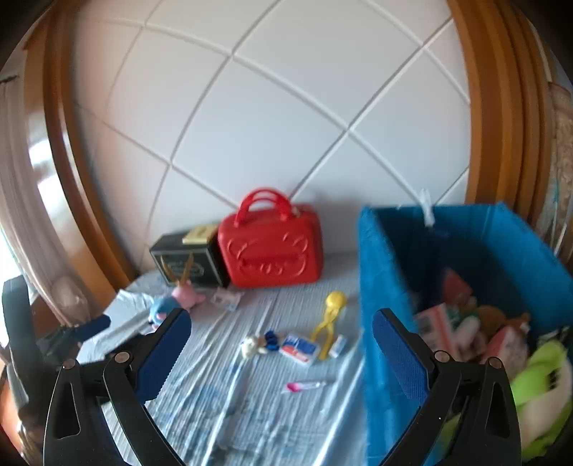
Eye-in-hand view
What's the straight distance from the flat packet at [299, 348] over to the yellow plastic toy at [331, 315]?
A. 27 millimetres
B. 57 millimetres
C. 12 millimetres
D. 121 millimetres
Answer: D
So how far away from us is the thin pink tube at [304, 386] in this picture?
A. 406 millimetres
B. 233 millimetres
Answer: A
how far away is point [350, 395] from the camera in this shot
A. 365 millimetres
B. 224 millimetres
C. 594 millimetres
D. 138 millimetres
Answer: A
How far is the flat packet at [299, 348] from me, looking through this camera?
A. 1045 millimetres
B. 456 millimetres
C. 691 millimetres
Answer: B
